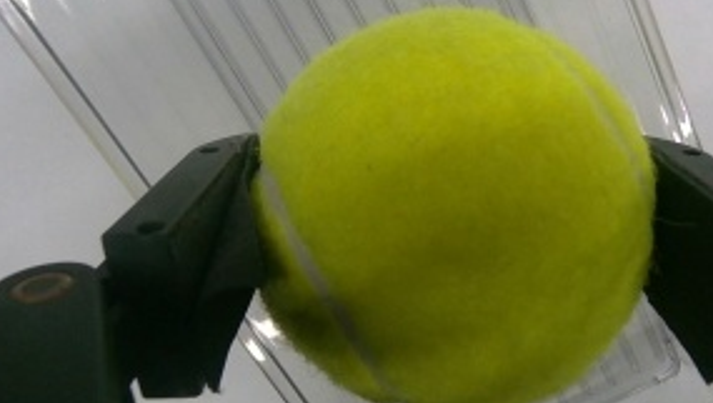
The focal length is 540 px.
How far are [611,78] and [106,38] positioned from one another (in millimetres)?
153

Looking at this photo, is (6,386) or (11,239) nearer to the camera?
(6,386)

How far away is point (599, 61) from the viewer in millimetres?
160

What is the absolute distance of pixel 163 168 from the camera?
18.0 centimetres

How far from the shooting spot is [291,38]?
16.5 cm

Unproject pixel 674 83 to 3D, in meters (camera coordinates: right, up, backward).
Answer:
(0.100, 0.037, -0.161)

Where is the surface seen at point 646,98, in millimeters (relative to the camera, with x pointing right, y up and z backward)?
(92, 33, -163)

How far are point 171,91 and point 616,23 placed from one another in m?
0.137

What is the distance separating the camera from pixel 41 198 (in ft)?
0.614

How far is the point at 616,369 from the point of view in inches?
7.58

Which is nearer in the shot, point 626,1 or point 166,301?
point 166,301

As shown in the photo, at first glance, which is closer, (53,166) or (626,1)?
(626,1)

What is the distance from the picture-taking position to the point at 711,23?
6.08 inches

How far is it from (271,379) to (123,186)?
0.084 metres

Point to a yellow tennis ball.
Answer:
(456, 211)

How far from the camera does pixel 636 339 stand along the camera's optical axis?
0.617 feet

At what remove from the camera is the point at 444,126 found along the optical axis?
58 millimetres

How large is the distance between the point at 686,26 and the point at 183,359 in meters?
0.165
